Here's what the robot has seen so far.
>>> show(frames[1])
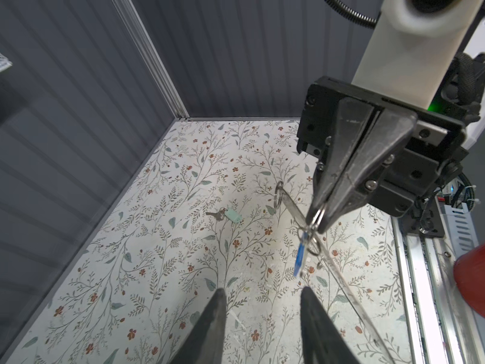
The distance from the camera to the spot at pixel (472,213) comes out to 35.7 cm.
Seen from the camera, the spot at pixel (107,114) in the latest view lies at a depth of 62.4 cm.
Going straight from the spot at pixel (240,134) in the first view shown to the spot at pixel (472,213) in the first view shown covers 59.1 cm.
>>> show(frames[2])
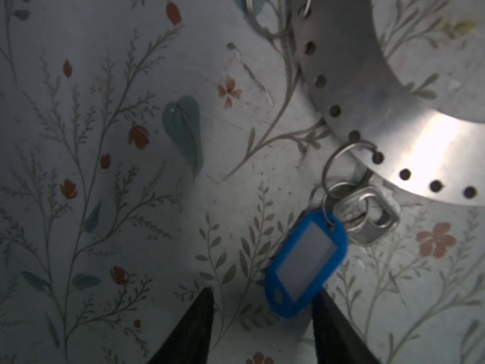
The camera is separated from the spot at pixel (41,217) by 13.4 cm.
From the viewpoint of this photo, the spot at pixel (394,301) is 8.4 cm away.
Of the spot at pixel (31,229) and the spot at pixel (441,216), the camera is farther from the spot at pixel (31,229).
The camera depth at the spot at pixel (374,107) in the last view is 7.1 cm.
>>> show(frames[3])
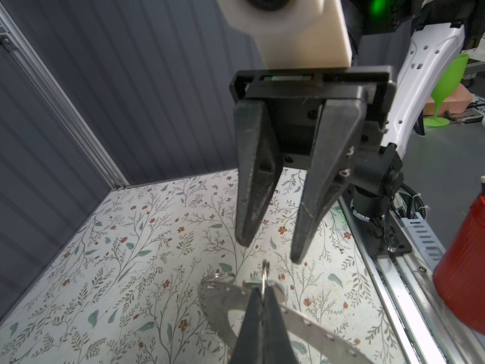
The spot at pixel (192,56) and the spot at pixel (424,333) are 68.8 cm apart.
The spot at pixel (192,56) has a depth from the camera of 54.9 cm.
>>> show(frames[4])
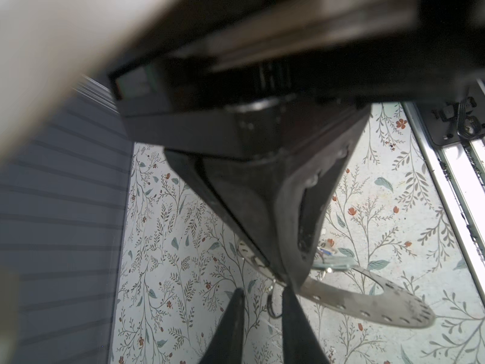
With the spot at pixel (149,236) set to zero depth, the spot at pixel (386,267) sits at -28.9 cm.
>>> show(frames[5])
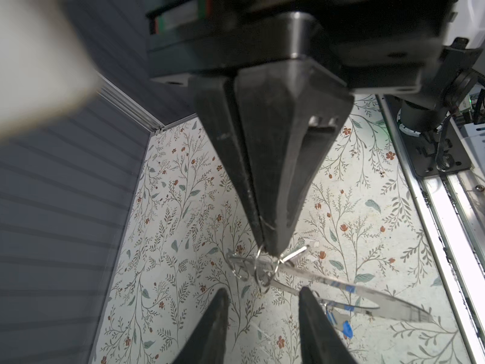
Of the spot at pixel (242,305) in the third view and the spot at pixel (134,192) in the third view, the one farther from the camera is the spot at pixel (134,192) in the third view.
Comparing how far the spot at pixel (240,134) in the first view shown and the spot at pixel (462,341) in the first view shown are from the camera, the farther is the spot at pixel (240,134) in the first view shown.
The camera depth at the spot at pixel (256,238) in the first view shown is 44.8 cm.
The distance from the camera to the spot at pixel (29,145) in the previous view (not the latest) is 52.8 cm.
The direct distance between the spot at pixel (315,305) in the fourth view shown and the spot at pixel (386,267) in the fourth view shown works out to 11.5 cm.
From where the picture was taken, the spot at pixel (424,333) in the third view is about 24.9 cm away.
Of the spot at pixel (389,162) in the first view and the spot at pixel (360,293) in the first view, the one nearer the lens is the spot at pixel (389,162) in the first view.
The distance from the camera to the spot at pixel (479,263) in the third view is 20.5 cm.
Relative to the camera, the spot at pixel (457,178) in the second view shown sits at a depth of 6.7 cm.
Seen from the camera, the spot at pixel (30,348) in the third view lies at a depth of 39.2 cm.
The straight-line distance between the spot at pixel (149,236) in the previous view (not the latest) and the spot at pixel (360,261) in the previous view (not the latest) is 48.6 cm.
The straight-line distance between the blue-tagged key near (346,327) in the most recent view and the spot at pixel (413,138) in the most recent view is 30.2 cm.
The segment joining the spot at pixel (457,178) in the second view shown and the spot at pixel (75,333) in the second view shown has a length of 22.6 cm.
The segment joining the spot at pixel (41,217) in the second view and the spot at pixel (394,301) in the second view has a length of 19.5 cm.
